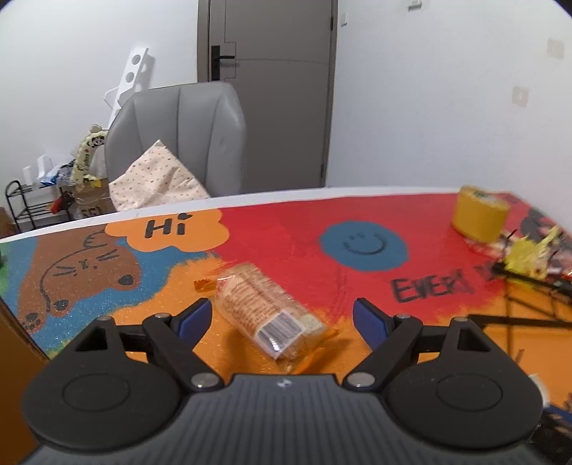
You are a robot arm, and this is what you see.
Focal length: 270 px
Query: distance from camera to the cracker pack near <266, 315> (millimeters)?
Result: Somewhere near 154 millimeters.
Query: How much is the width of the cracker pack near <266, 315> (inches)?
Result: Looks like 1.6 inches.
